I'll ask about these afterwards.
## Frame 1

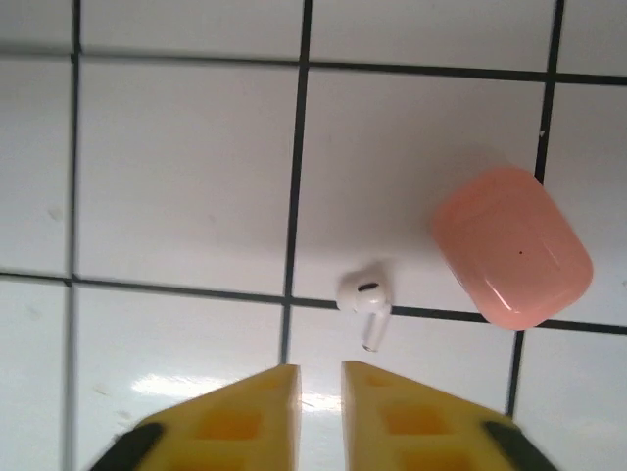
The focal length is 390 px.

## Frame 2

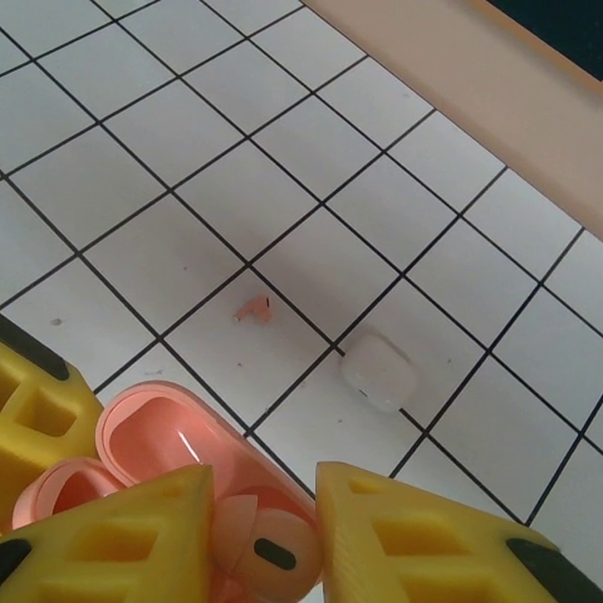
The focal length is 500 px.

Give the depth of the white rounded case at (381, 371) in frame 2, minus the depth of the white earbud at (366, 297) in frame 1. 22.5 cm.
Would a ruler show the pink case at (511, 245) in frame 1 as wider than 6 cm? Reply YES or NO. NO.
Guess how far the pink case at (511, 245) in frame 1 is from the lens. 14.0 cm.
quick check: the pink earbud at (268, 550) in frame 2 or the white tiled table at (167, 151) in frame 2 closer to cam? The pink earbud.
